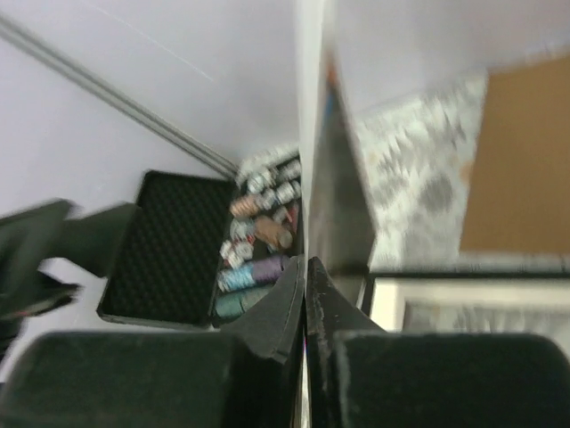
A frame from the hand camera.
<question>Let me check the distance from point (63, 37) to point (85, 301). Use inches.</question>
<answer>~19.4 in</answer>
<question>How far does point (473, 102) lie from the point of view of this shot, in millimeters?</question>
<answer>~576 mm</answer>
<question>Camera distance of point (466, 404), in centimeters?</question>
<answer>~2.9 cm</answer>
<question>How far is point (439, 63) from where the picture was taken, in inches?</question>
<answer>~23.8 in</answer>
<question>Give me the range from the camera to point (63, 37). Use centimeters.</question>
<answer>~72.1 cm</answer>
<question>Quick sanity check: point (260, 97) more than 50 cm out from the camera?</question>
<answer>yes</answer>
